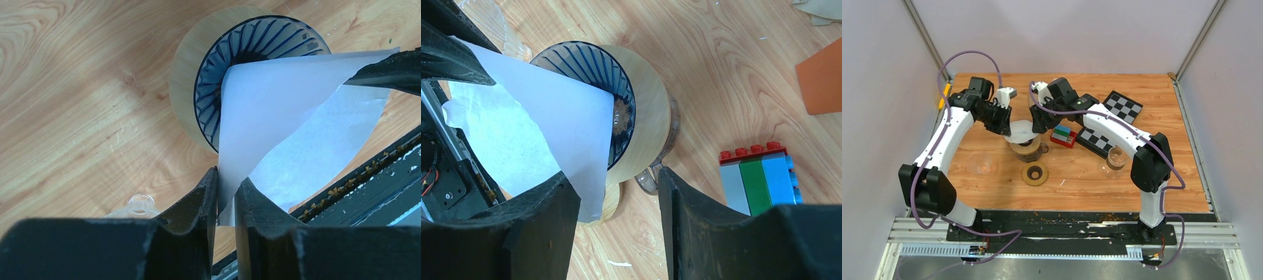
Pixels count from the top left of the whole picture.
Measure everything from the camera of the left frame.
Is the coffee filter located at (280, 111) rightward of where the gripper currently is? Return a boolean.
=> true
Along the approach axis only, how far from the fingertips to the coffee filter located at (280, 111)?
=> 0.6 in
